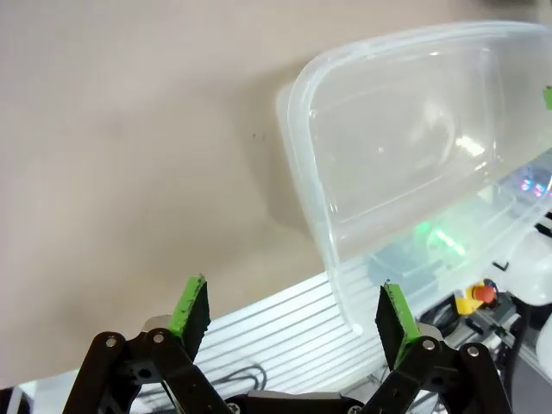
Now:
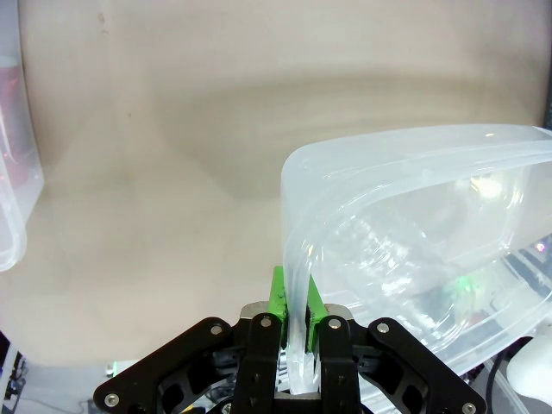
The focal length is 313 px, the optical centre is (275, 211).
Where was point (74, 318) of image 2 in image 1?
out of view
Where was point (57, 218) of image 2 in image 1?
out of view
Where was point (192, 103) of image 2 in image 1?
out of view
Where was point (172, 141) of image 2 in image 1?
out of view
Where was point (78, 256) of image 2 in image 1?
out of view
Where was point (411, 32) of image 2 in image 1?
out of view
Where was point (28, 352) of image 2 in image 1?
out of view
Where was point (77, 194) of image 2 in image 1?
out of view
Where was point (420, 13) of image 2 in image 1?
out of view
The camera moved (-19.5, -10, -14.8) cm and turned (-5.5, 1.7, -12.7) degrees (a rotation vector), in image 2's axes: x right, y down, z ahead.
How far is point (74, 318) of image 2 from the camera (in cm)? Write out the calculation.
Match in image 1: out of view, so can't triangulate
Depth ~ 33.9 cm
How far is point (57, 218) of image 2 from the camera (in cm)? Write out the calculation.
Match in image 1: out of view, so can't triangulate
Depth ~ 27.0 cm
